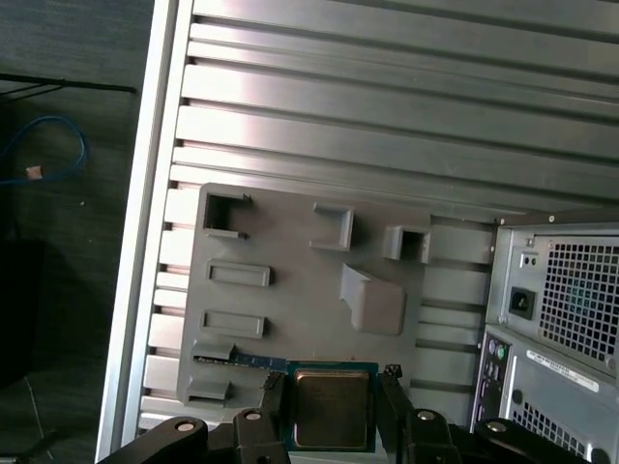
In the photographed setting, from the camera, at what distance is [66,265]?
3.903 ft

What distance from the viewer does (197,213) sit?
35.5cm

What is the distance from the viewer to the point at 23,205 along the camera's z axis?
1.19m

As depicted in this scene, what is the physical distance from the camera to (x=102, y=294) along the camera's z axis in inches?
46.84

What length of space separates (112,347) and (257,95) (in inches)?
10.94

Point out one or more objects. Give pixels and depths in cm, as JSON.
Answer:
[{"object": "grey parts fixture", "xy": [290, 280], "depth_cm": 35.9}, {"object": "cpu", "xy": [333, 410], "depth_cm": 15.3}, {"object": "blue-green memory stick", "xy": [241, 360], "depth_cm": 34.5}]

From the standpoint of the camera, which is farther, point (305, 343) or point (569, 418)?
point (305, 343)

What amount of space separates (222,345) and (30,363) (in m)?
1.18

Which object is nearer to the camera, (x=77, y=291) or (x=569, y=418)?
(x=569, y=418)

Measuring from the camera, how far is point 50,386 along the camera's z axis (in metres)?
1.19

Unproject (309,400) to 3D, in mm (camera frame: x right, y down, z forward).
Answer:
(0, 66, 153)

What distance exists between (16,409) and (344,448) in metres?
1.47

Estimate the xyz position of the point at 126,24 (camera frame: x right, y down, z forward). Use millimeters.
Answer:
(-576, -673, 1199)

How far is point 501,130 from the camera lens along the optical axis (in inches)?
14.50

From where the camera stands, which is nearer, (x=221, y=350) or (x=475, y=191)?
(x=221, y=350)

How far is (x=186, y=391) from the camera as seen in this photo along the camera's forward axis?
1.099ft

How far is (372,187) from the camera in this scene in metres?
0.37

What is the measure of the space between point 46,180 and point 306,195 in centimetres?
118.1
